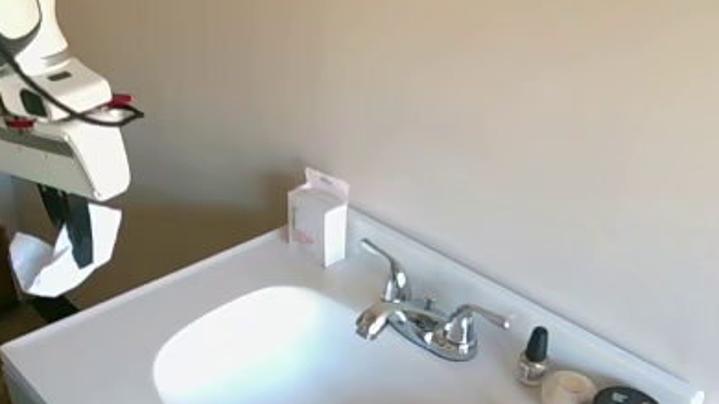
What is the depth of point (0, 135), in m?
0.73
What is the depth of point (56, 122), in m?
0.64
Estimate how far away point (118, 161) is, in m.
0.67
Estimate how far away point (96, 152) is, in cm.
65.2
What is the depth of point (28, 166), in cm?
72.2
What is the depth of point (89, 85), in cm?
64.8
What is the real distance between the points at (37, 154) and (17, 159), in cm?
4.5
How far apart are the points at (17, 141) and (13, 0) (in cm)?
18.0
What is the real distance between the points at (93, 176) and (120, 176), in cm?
2.9
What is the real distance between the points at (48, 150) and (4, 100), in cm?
5.8
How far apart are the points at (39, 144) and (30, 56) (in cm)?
8.9
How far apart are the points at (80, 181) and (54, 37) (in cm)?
13.1
